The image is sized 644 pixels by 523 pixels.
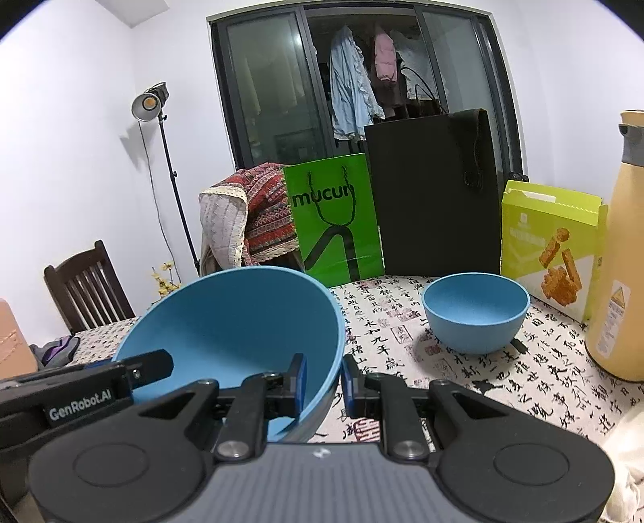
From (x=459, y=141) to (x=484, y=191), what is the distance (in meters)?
0.106

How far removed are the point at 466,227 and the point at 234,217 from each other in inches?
32.93

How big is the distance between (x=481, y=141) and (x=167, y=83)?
2.104 metres

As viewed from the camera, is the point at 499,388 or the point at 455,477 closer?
the point at 455,477

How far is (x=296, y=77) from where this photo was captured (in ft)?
5.829

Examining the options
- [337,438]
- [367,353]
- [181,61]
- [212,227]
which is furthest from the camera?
[181,61]

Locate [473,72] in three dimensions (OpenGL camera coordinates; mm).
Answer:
(1319, 1906, -1852)

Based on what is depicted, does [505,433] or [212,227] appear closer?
[505,433]

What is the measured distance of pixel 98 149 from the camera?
112.7cm

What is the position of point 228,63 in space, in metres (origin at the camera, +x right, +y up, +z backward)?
(-0.683, 1.636, -1.624)

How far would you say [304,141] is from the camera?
6.516 feet

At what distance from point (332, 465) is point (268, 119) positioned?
2.257m

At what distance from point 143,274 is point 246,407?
5.872ft

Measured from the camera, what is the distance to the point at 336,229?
24.77 inches

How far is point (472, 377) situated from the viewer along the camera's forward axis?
33.0cm

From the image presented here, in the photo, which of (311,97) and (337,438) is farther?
(311,97)

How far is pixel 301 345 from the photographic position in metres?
0.187

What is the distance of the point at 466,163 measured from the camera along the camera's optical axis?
47.9 centimetres

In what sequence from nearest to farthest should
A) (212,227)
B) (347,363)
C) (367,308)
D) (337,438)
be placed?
(347,363)
(337,438)
(367,308)
(212,227)

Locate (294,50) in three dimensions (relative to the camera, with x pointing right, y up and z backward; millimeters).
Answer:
(-217, 1764, -1677)

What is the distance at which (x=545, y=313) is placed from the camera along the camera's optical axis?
1.307 feet

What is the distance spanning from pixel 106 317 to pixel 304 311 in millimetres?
1265

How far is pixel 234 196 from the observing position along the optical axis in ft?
3.532
